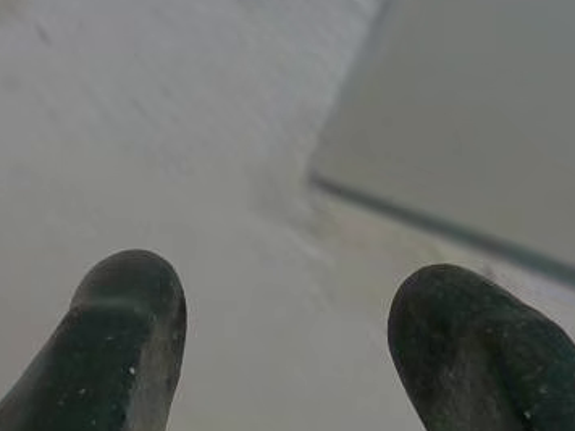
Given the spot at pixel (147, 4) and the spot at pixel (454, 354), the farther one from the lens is the spot at pixel (147, 4).
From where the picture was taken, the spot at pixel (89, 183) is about 11.3 inches away.
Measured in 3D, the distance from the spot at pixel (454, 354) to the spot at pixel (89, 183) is 9.2 inches.
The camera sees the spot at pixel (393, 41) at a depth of 10.0 inches.
